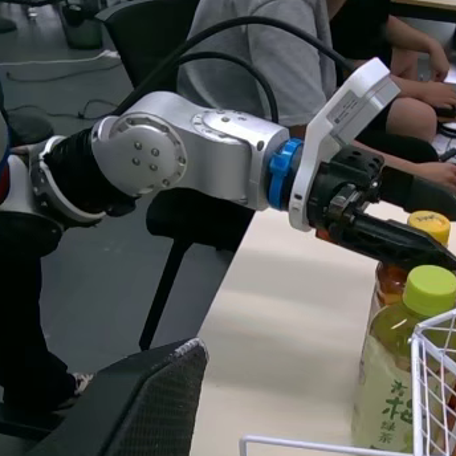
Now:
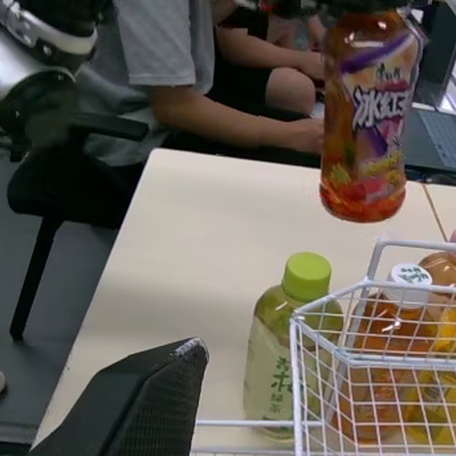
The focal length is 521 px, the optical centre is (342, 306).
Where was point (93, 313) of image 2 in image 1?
[208, 324]
